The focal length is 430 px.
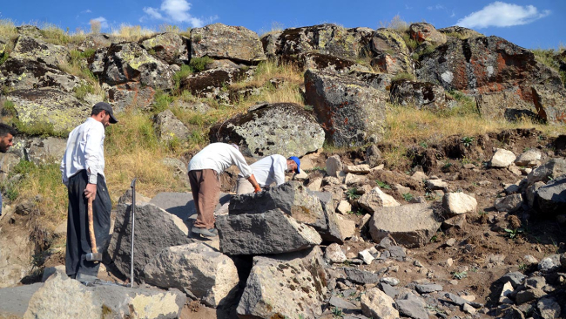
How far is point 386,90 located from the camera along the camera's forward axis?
12133mm

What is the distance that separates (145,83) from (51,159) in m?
3.98

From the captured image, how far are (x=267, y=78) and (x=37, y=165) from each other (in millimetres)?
6656

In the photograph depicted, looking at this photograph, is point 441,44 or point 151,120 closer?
point 151,120

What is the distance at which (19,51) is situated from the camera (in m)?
11.8

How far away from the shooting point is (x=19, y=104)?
975cm

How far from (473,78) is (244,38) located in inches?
292

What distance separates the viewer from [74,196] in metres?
4.36

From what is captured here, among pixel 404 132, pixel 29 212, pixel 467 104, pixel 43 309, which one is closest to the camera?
pixel 43 309

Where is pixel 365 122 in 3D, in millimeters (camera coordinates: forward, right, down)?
(9797, 1883, -847)

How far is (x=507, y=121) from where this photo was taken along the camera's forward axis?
429 inches

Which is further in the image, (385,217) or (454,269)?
(385,217)

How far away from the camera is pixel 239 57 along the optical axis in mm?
13883

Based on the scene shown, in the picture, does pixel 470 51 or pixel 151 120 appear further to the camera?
pixel 470 51

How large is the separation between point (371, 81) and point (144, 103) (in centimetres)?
647

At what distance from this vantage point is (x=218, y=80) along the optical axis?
12.6 meters

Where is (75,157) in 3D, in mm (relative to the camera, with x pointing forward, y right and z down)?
(4352, -2111, -22)

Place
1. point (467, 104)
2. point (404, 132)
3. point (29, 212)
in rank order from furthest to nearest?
point (467, 104)
point (404, 132)
point (29, 212)

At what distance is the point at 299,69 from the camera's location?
1348 cm

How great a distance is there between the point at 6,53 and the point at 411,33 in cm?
1366

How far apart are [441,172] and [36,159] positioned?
27.0ft

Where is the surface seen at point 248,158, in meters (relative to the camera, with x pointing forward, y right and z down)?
(9.32, -0.75, -0.03)

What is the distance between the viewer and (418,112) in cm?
1096
